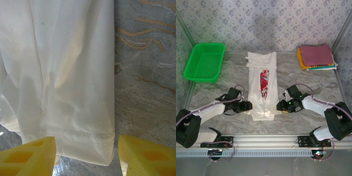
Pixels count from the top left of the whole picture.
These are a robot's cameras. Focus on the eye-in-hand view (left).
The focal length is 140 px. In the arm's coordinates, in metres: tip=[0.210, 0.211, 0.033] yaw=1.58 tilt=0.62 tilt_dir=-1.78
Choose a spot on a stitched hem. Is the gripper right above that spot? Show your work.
Stitched hem: pixel (88, 137)
Going straight down, the gripper lands at: (93, 136)
Error right in the picture ≈ -0.004 m
Error up in the picture ≈ -0.003 m
Picture right, in the arm's axes = (cos(yaw), sin(yaw)) = (cos(1.58), sin(1.58)) = (-0.009, 1.000)
Picture up, in the arm's axes = (-sin(yaw), cos(yaw)) = (-1.000, -0.009)
Move = error right × picture right + error up × picture up = -0.004 × (-0.009, 1.000) + (-0.003) × (-1.000, -0.009) = (0.003, -0.004) m
Goal = tip + move = (0.210, 0.211) + (0.003, -0.004) = (0.213, 0.207) m
Distance to move = √(0.003² + (-0.004)²) = 0.005 m
Lined up (within 0.02 m)? 0.005 < 0.02, so yes
